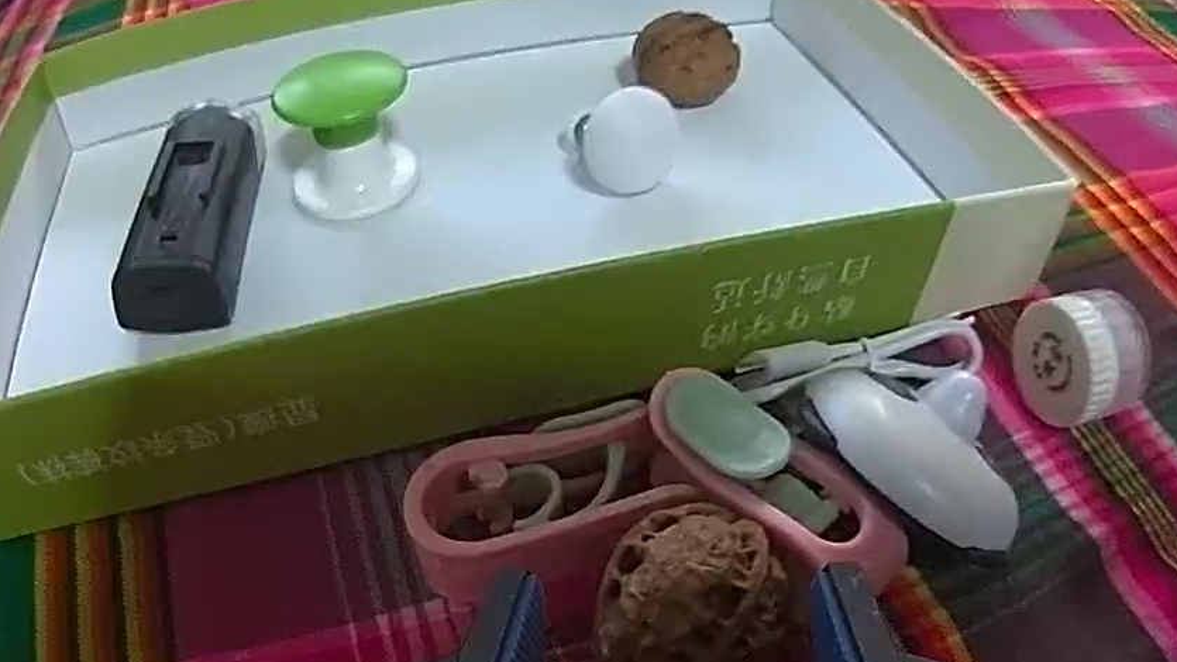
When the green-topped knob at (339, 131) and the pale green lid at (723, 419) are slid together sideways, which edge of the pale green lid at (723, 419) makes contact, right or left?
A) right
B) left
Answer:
B)
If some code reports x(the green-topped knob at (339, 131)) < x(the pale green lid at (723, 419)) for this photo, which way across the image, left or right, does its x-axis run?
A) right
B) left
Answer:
A)
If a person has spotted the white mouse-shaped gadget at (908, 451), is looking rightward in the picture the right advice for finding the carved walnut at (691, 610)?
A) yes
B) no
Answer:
B)
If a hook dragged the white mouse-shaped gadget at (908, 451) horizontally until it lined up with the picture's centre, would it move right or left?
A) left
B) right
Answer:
A)
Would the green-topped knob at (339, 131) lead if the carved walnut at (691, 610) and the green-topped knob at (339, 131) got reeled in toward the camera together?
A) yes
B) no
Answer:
B)
